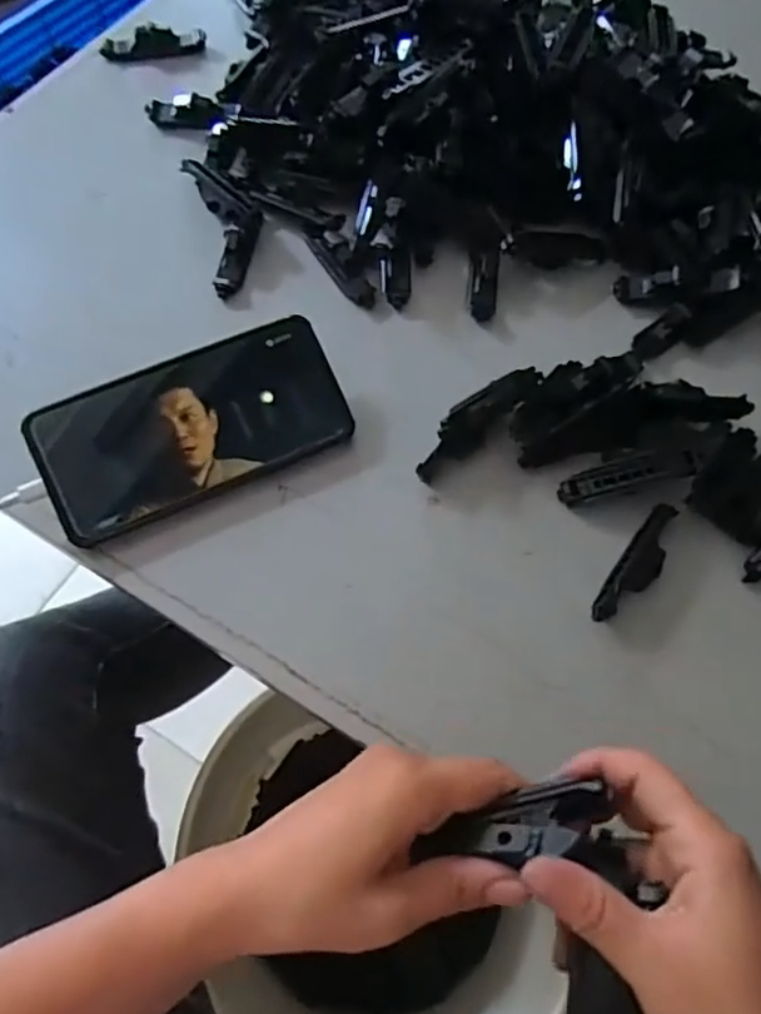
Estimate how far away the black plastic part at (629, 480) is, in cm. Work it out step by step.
Opposite edges: (557, 492), (698, 456)
True size across the view ≈ 8.3 cm
Size in the image = √((698 − 557)² + (492 − 456)²) = 146 px
Focal length ≈ 710 px
Depth = focal length × true size ÷ size in the image = 710 × 8.3 ÷ 146 = 40.4 cm
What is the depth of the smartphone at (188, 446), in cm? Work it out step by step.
Opposite edges: (45, 487), (330, 368)
True size across the view ≈ 17.4 cm
Size in the image = √((330 − 45)² + (487 − 368)²) = 309 px
Depth = focal length × true size ÷ size in the image = 710 × 17.4 ÷ 309 = 40.0 cm
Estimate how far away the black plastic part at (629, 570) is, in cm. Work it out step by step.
Opposite edges: (673, 507), (599, 622)
True size across the view ≈ 7.5 cm
Size in the image = √((673 − 599)² + (622 − 507)²) = 137 px
Depth = focal length × true size ÷ size in the image = 710 × 7.5 ÷ 137 = 38.9 cm
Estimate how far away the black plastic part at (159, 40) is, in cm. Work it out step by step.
Opposite edges: (99, 48), (206, 36)
True size across the view ≈ 8.3 cm
Size in the image = √((206 − 99)² + (48 − 36)²) = 108 px
Depth = focal length × true size ÷ size in the image = 710 × 8.3 ÷ 108 = 54.6 cm
